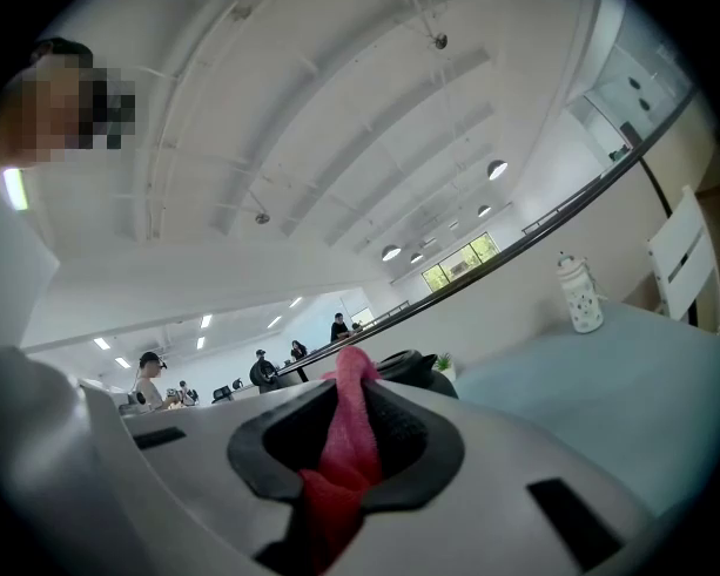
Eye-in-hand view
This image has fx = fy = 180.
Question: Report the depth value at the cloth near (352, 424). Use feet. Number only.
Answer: 0.3

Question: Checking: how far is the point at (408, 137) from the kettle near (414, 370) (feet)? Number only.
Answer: 13.8

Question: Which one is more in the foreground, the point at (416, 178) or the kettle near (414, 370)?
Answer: kettle near (414, 370)

